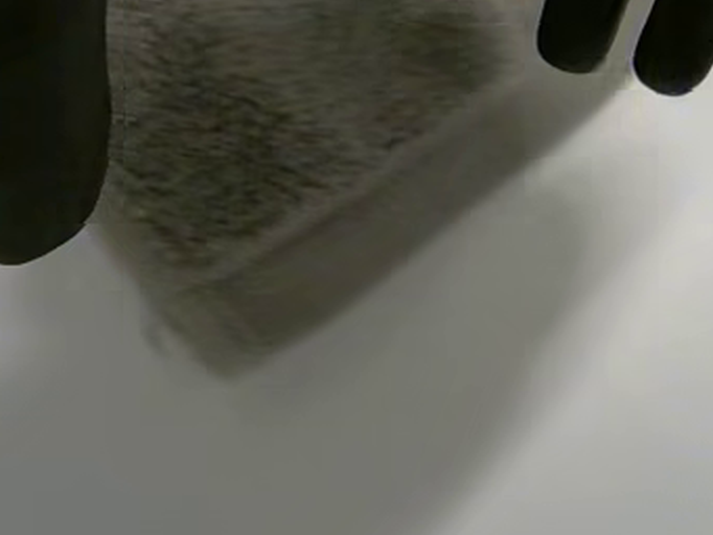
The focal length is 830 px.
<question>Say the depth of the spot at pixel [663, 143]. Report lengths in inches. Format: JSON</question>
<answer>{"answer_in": 9.0}</answer>
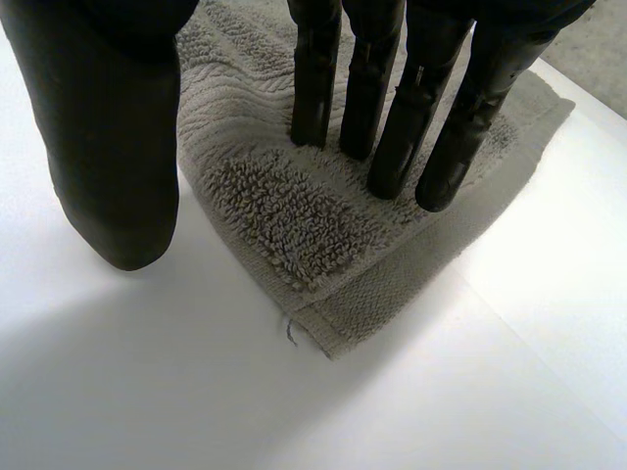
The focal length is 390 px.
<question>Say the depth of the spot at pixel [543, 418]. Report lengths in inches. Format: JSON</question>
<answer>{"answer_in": 4.9}</answer>
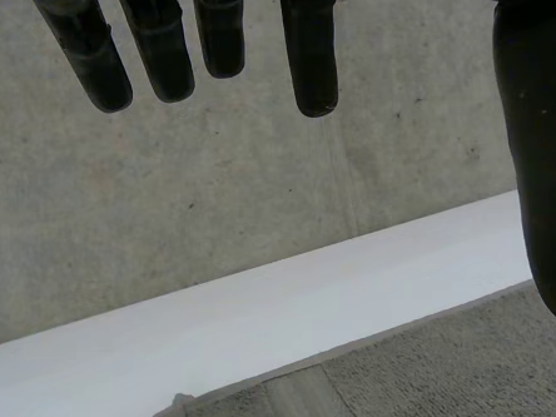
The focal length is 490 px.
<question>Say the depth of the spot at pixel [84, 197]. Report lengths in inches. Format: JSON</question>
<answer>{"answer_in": 23.4}</answer>
